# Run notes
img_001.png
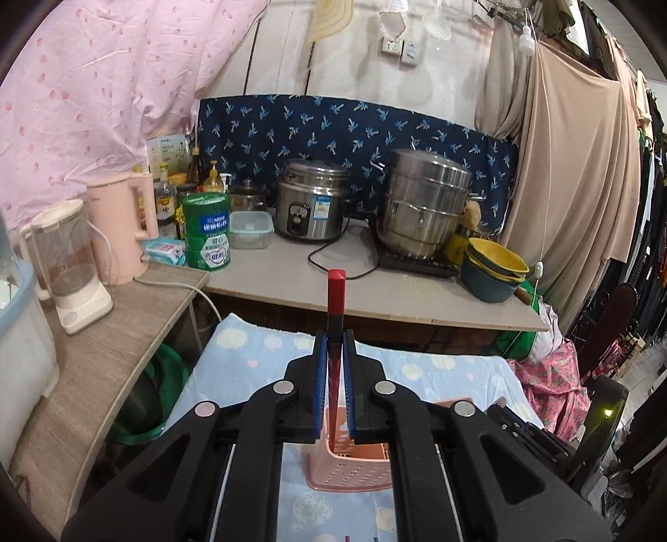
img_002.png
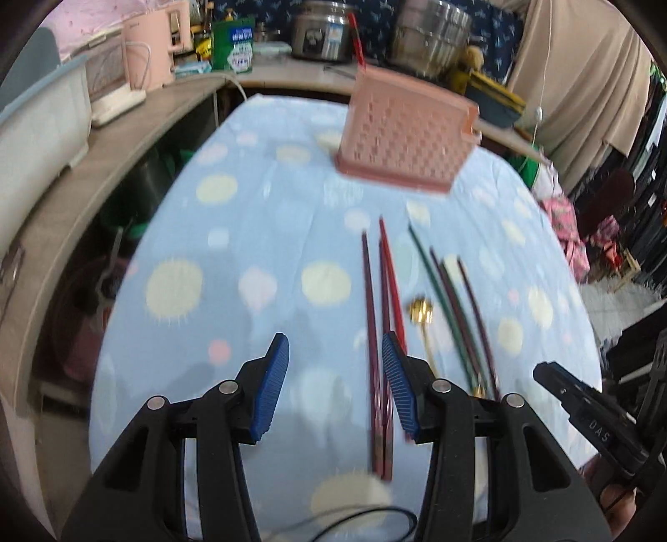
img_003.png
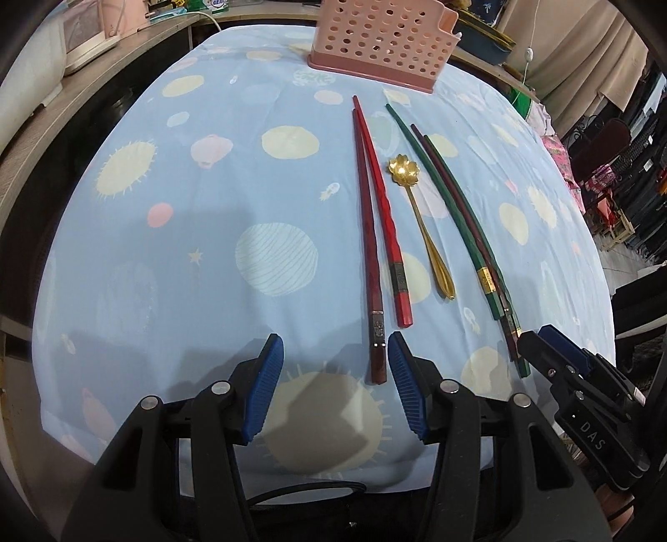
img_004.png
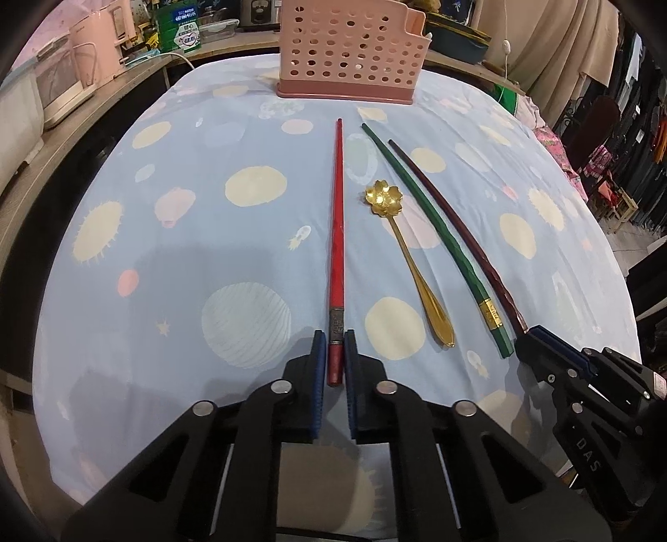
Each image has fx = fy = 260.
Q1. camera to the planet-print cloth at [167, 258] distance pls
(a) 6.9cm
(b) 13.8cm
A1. b

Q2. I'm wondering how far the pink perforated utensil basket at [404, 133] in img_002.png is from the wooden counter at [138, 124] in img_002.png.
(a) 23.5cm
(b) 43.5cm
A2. b

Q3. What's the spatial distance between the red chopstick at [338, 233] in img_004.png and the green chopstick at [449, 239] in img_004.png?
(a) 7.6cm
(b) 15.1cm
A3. a

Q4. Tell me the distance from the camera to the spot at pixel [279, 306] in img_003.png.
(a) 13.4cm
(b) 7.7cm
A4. a

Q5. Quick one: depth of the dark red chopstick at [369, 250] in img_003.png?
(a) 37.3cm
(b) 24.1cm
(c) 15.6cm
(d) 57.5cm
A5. c

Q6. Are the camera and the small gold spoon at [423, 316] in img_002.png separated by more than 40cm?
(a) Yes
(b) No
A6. b

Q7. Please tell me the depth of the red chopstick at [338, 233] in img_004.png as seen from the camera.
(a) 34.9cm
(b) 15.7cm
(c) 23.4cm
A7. b

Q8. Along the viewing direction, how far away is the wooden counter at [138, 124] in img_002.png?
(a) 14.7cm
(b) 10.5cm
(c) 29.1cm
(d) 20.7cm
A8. c

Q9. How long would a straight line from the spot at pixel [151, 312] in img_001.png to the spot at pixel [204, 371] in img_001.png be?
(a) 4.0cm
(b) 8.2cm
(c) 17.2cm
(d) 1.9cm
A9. c

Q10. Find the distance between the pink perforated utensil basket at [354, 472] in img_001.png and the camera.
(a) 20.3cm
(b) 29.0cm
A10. a

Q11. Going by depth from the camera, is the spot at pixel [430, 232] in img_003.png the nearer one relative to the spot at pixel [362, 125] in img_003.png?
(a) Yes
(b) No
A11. a

